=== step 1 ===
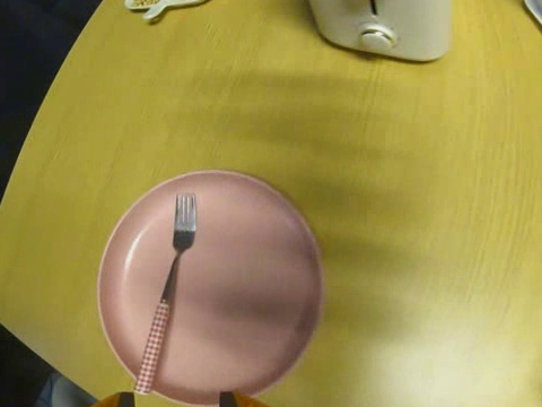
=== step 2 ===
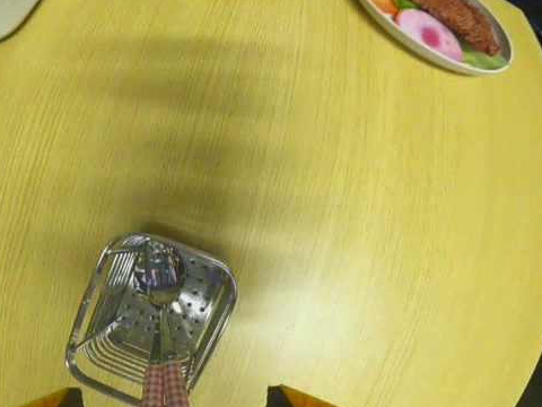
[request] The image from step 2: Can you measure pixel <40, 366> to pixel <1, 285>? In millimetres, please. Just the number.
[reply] 91
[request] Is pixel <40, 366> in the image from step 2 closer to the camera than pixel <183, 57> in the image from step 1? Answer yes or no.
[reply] yes
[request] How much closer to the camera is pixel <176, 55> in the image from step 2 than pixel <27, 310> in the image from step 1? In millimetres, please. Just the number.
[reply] 61
